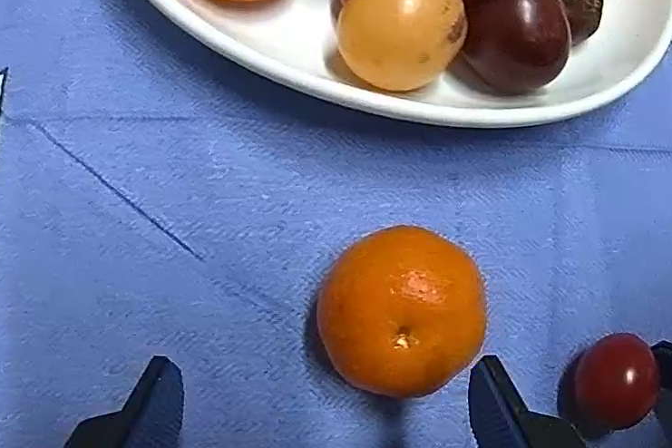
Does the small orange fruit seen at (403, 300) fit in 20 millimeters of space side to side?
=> No
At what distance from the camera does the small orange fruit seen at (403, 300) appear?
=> 140 millimeters
